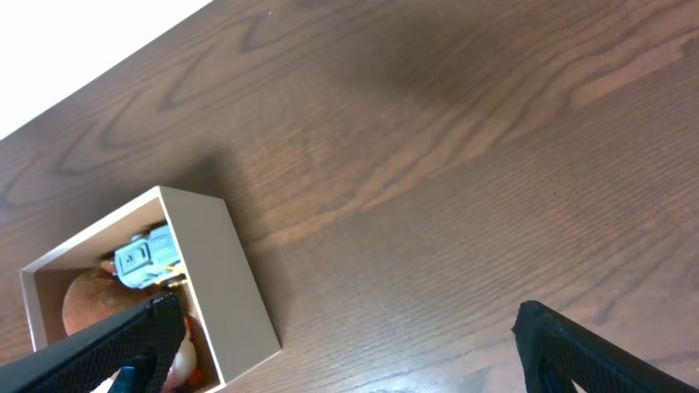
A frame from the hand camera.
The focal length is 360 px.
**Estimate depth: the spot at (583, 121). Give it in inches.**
13.0 in.

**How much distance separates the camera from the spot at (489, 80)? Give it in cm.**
35.9 cm.

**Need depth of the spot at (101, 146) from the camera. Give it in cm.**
48.7 cm.

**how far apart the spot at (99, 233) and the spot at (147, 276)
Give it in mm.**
62 mm.

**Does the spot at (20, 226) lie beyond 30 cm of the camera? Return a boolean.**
True

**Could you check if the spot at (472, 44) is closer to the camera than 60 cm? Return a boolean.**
True

